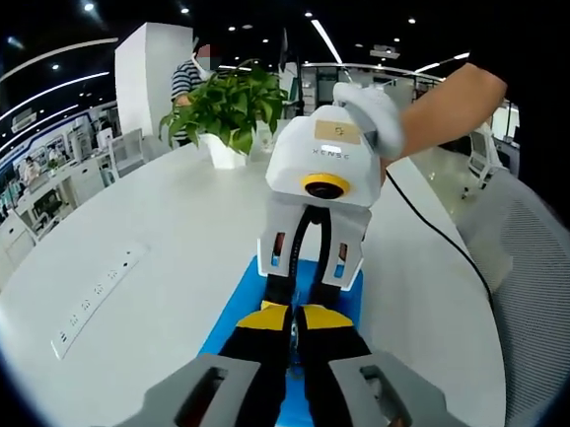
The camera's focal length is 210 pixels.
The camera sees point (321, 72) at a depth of 200.7 in.
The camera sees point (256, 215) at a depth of 15.8 in.
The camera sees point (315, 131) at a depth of 4.1 in.
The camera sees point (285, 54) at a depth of 55.2 in.
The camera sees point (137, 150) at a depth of 74.7 in.
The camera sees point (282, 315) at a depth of 3.9 in.
